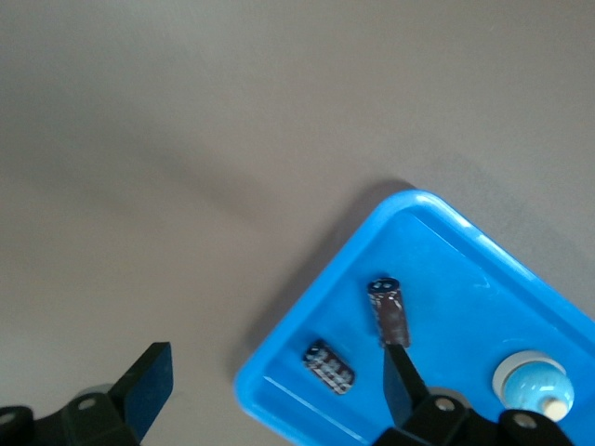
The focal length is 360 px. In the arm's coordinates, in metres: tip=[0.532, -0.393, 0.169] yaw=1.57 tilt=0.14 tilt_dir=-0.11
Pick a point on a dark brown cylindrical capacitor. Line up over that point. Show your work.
Dark brown cylindrical capacitor: pixel (383, 292)
Spot straight below the gripper: (291, 252)
Gap right in the picture ≈ 0.079 m
Gap up in the picture ≈ -0.028 m
Picture right, in the arm's axes = (cos(yaw), sin(yaw)) = (cos(1.57), sin(1.57)) = (0.001, 1.000)
Picture up, in the arm's axes = (-sin(yaw), cos(yaw)) = (-1.000, 0.001)
Move = gap right · picture right + gap up · picture up = 0.079 · (0.001, 1.000) + (-0.028) · (-1.000, 0.001) = (0.028, 0.079) m
Goal = tip + move = (0.532, -0.393) + (0.028, 0.079) = (0.560, -0.314) m
Distance to move = √(0.028² + 0.079²) = 0.084 m
Lined up before moving (within 0.02 m)? 0.084 ≥ 0.02, so no
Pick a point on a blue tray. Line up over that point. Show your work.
Blue tray: pixel (478, 308)
Spot straight below the gripper: (291, 252)
Gap right in the picture ≈ 0.174 m
Gap up in the picture ≈ -0.056 m
Picture right, in the arm's axes = (cos(yaw), sin(yaw)) = (cos(1.57), sin(1.57)) = (0.001, 1.000)
Picture up, in the arm's axes = (-sin(yaw), cos(yaw)) = (-1.000, 0.001)
Move = gap right · picture right + gap up · picture up = 0.174 · (0.001, 1.000) + (-0.056) · (-1.000, 0.001) = (0.056, 0.174) m
Goal = tip + move = (0.532, -0.393) + (0.056, 0.174) = (0.588, -0.219) m
Distance to move = √(0.056² + 0.174²) = 0.183 m
Lined up before moving (within 0.02 m)? 0.183 ≥ 0.02, so no
